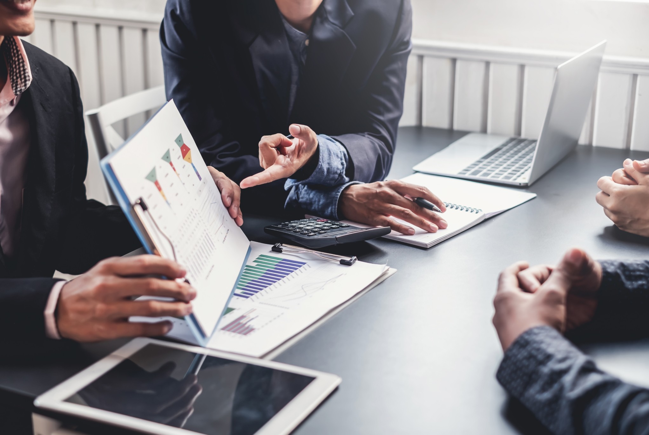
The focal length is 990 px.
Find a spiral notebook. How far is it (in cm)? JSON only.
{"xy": [458, 206], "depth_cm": 155.0}
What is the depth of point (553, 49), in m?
2.128
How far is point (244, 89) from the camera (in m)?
1.672
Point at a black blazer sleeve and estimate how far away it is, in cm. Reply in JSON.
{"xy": [89, 215], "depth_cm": 148.9}
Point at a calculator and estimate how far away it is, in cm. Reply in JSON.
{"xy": [324, 232], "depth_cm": 136.8}
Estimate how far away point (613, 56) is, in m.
2.051
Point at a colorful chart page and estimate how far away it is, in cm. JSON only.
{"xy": [183, 210], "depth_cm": 116.7}
